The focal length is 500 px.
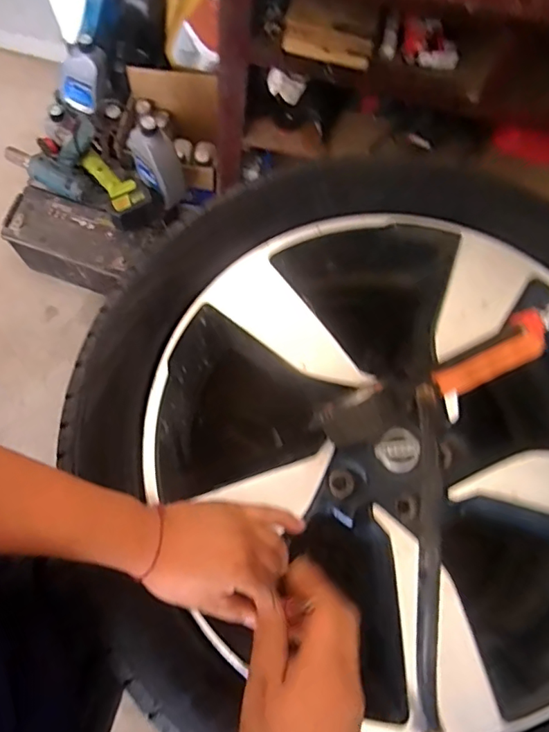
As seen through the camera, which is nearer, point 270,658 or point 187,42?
point 270,658

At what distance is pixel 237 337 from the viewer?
1.667 feet

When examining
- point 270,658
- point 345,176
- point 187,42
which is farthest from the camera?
point 187,42

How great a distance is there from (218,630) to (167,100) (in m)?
1.396

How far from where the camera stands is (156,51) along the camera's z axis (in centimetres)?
131.6

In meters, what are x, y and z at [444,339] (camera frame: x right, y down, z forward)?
(0.159, -0.023, 0.519)

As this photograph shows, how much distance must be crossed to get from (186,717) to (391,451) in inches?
11.71

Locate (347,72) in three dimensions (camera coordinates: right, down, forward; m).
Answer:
(0.122, -0.542, 0.977)

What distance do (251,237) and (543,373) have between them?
0.339 meters

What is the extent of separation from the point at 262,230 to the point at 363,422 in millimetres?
228

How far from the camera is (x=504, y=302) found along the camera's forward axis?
54.8 cm

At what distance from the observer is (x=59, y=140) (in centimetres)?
129.1

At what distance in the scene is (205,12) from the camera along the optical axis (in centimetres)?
120.3

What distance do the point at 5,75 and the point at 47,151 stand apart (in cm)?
63.3

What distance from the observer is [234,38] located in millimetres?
970

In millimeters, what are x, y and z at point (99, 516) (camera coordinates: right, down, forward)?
(-137, 117, 361)

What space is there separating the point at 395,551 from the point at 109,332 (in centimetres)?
34.4

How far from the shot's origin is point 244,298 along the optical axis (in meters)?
0.514

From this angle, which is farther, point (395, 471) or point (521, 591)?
point (521, 591)

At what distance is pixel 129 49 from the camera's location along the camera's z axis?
4.248ft

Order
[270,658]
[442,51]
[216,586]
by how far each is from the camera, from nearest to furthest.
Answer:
[270,658], [216,586], [442,51]

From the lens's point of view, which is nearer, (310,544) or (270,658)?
(270,658)

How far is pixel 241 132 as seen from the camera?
46.34 inches
